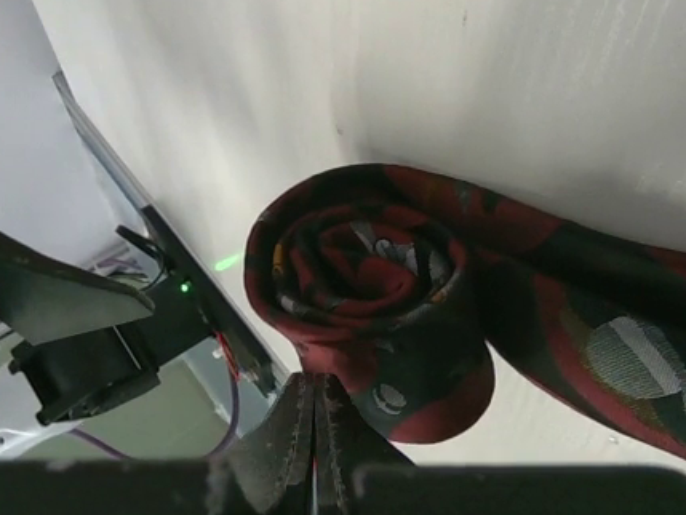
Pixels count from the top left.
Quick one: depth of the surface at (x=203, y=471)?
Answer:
0.036 m.
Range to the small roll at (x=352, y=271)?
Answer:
0.157 m.
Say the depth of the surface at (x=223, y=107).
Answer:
0.286 m.
